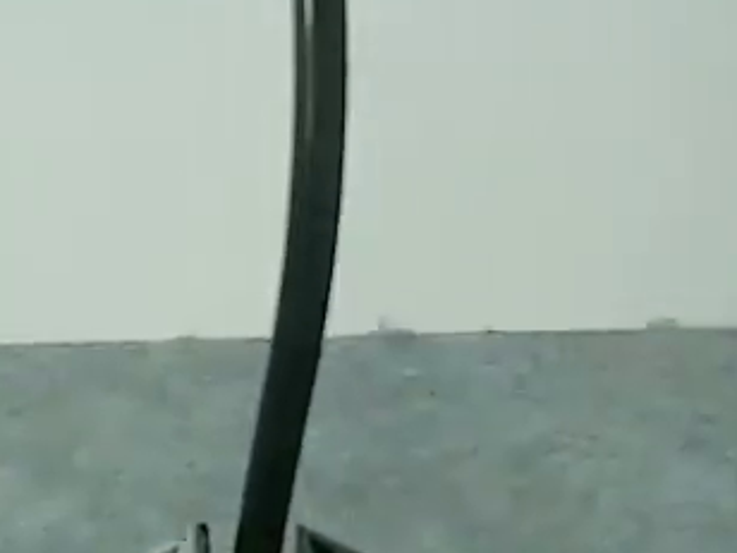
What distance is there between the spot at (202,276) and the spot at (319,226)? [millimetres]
Approx. 317 mm
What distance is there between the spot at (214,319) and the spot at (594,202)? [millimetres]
Approx. 157 mm
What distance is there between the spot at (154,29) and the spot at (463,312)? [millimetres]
Approx. 158 mm
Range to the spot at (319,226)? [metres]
Approx. 0.117 m
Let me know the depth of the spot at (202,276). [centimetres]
Approx. 42.9 cm
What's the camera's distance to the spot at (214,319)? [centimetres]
Approx. 43.9 cm
